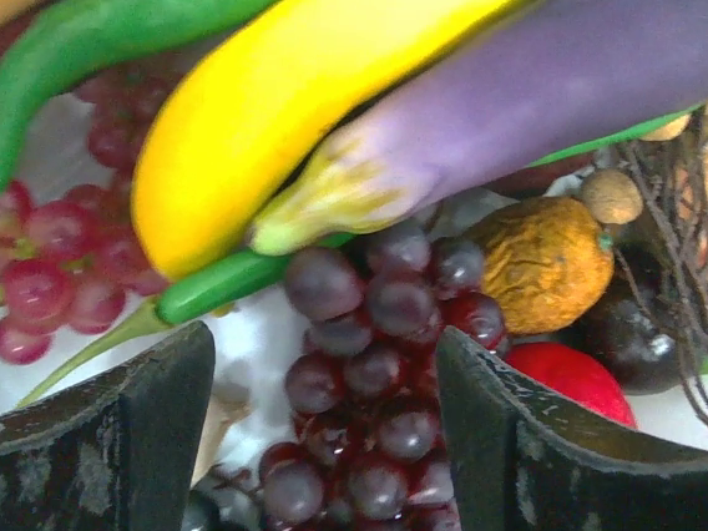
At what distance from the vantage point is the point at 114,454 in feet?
0.279

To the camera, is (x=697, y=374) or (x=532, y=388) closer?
(x=532, y=388)

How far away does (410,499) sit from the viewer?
17.1 cm

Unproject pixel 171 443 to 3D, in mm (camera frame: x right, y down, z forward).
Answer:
(-39, 37, 112)

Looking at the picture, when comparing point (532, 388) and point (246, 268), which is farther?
point (246, 268)

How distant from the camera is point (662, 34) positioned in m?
0.141

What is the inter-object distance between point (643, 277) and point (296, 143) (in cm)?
14.9

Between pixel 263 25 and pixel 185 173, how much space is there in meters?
0.043

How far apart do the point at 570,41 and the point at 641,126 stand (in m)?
0.042

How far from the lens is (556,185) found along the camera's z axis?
228 millimetres

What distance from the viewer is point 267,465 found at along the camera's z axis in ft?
0.604

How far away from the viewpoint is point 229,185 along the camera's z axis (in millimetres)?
142

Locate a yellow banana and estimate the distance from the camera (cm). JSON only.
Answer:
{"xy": [317, 89], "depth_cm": 13.8}

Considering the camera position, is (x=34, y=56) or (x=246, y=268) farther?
(x=246, y=268)

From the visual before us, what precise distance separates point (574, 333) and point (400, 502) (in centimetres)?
10.5

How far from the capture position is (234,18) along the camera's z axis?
0.141 m

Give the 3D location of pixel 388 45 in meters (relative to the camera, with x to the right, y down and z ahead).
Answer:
(0.009, -0.057, 0.139)

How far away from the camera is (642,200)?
0.684ft

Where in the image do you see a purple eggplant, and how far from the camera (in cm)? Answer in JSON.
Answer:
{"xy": [591, 70], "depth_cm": 14.1}
